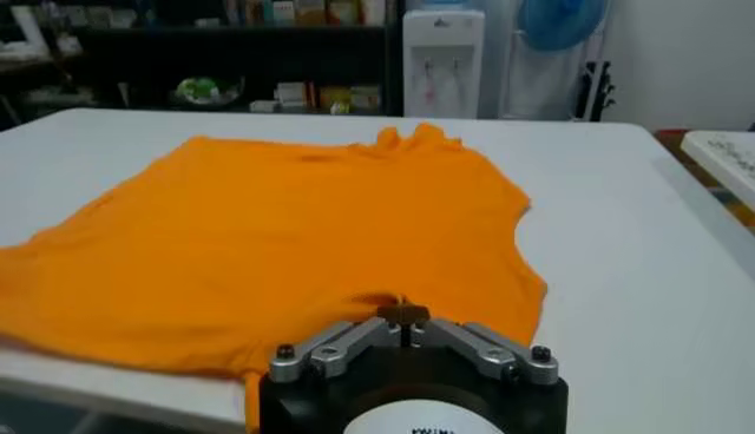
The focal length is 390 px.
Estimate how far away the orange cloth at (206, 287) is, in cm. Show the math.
Real span ≈ 49.8 cm
Endpoints: (27, 342), (521, 192)
Span in the image = √((521 - 27)² + (342 - 192)²) = 516 px
Distance = focal length · real span / span in the image = 390 · 49.8 / 516 = 37.6 cm
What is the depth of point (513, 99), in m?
1.86
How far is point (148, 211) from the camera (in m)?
0.48
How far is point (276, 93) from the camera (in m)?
1.93
